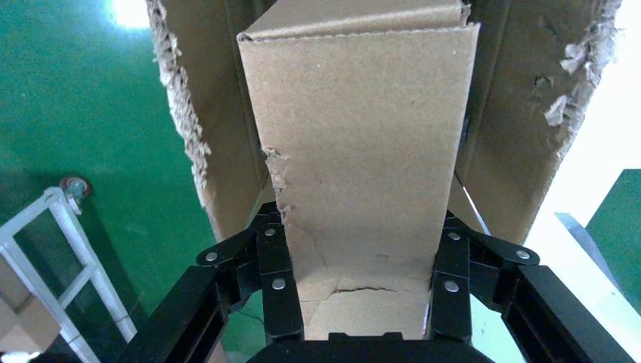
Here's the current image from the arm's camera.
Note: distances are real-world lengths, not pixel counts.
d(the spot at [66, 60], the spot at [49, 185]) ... 47.1 centimetres
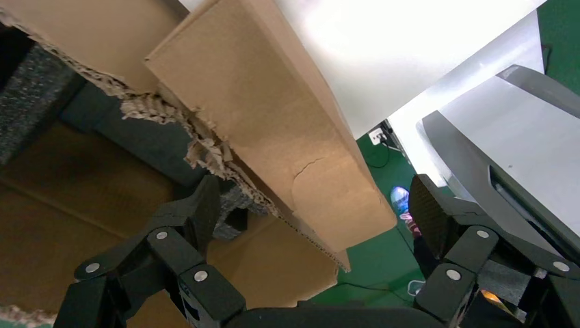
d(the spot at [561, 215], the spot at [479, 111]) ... 29.9 centimetres
